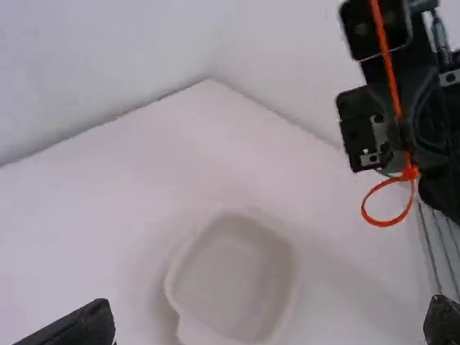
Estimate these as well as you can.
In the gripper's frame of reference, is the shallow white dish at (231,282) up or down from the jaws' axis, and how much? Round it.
21 cm down.

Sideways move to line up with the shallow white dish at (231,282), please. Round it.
5 cm left.

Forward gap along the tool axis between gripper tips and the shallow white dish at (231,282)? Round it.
25 cm.

